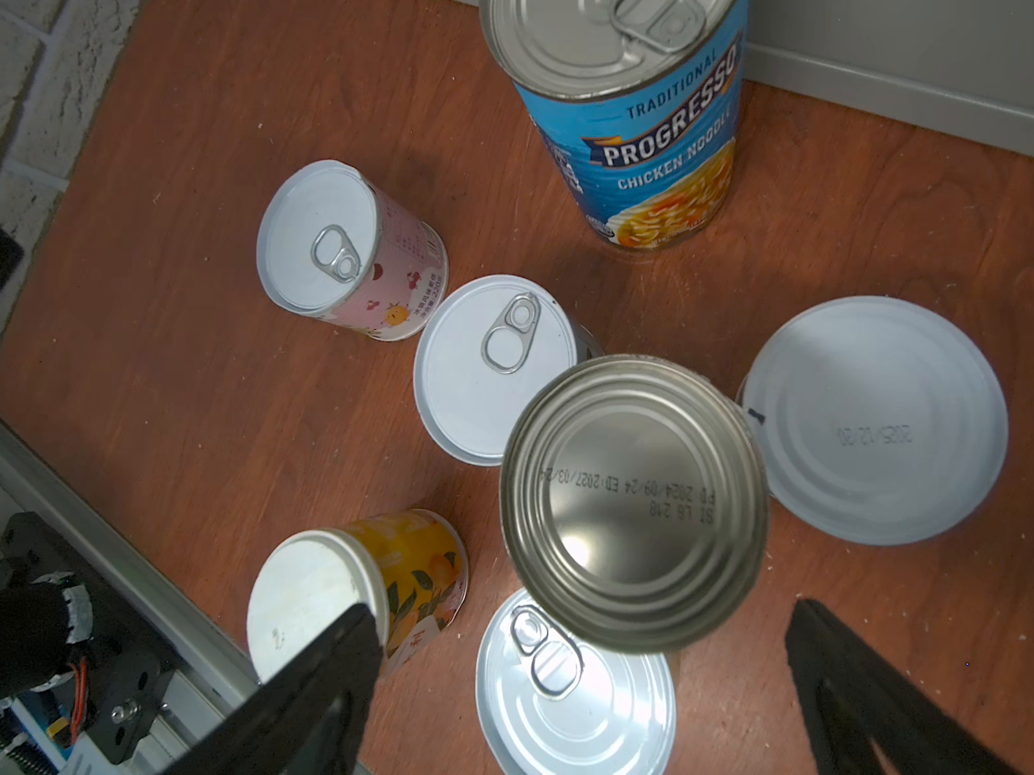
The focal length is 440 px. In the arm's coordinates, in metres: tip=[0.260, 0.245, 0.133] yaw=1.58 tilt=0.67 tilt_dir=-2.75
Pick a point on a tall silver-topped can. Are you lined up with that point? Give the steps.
Tall silver-topped can: at (634, 502)
Spot straight below the gripper: (597, 597)
Gap right in the picture ≈ 0.010 m
Gap up in the picture ≈ 0.023 m
Picture right, in the arm's axes = (cos(yaw), sin(yaw)) = (cos(1.58), sin(1.58)) = (-0.009, 1.000)
Picture up, in the arm's axes = (-sin(yaw), cos(yaw)) = (-1.000, -0.009)
Move = gap right × picture right + gap up × picture up = 0.010 × (-0.009, 1.000) + 0.023 × (-1.000, -0.009) = (-0.023, 0.010) m
New position = tip + move = (0.260, 0.245) + (-0.023, 0.010) = (0.237, 0.255) m
Distance to move = √((-0.023)² + 0.010²) = 0.025 m
Lined up (within 0.02 m)? 0.025 ≥ 0.02, so no
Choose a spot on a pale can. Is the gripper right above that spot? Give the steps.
Pale can: at (880, 418)
Spot straight below the gripper: (597, 597)
Gap right in the picture ≈ 0.083 m
Gap up in the picture ≈ 0.045 m
Picture right, in the arm's axes = (cos(yaw), sin(yaw)) = (cos(1.58), sin(1.58)) = (-0.009, 1.000)
Picture up, in the arm's axes = (-sin(yaw), cos(yaw)) = (-1.000, -0.009)
Move = gap right × picture right + gap up × picture up = 0.083 × (-0.009, 1.000) + 0.045 × (-1.000, -0.009) = (-0.046, 0.083) m
New position = tip + move = (0.260, 0.245) + (-0.046, 0.083) = (0.214, 0.328) m
Distance to move = √((-0.046)² + 0.083²) = 0.095 m
Lined up (within 0.02 m)? 0.095 ≥ 0.02, so no
